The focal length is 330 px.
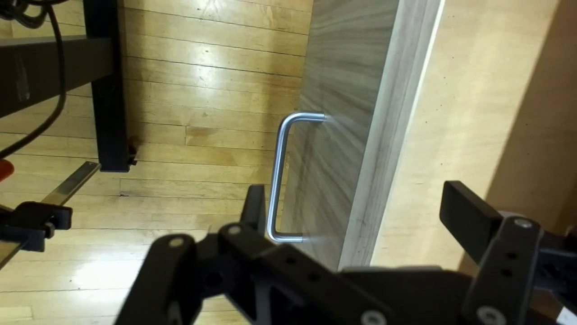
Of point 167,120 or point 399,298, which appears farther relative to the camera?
point 167,120

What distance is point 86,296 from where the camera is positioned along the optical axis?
3.545ft

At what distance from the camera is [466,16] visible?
261mm

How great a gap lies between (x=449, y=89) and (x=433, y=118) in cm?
2.7

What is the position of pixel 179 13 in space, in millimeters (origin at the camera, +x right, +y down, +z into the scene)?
(-280, -377, 836)

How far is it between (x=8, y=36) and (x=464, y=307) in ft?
3.44

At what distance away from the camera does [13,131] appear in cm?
85.6

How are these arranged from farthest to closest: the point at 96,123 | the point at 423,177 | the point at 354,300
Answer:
the point at 96,123 → the point at 423,177 → the point at 354,300

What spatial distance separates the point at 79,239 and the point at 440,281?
3.781 ft

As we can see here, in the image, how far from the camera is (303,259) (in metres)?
0.09

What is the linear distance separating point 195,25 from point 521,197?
805mm

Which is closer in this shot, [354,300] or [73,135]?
[354,300]

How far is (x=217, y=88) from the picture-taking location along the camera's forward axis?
3.025ft

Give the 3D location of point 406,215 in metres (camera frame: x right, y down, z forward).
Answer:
(0.113, 0.052, 0.323)

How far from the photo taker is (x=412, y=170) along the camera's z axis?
305 mm

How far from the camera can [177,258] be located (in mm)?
100

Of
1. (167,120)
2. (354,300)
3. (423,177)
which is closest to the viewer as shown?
(354,300)

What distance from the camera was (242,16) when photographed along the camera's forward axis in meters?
0.87

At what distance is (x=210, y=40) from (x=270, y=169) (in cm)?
41.3

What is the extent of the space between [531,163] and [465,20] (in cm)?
16.3

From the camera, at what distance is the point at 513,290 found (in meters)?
0.08

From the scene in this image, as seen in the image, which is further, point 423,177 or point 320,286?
point 423,177

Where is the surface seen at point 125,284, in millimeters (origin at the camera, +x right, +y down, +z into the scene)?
(-548, 403, 1096)
